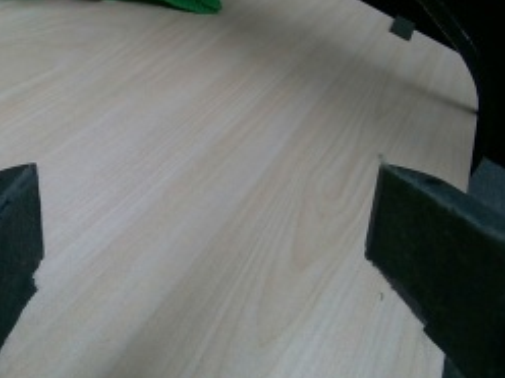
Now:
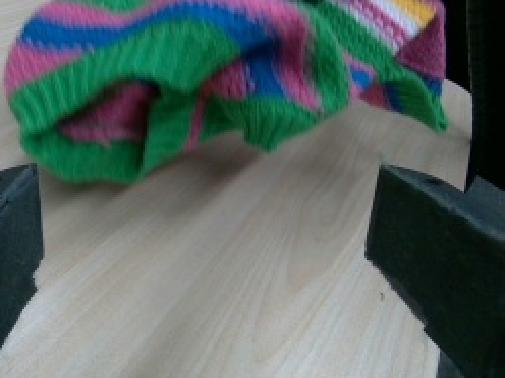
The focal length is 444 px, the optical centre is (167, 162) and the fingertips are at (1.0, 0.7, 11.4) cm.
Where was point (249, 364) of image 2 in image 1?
[253, 348]
